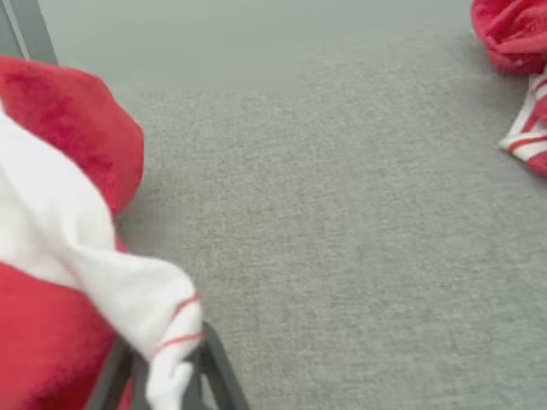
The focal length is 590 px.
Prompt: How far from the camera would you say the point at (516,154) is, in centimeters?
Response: 26.1 centimeters.

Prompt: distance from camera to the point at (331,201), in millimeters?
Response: 249 millimeters.

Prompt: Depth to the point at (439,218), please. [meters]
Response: 0.236 meters.

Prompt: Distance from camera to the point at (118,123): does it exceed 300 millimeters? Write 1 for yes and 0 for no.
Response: 0

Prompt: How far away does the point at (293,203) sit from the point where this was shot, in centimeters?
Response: 24.9 centimeters.

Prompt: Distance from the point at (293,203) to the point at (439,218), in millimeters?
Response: 54 millimeters.

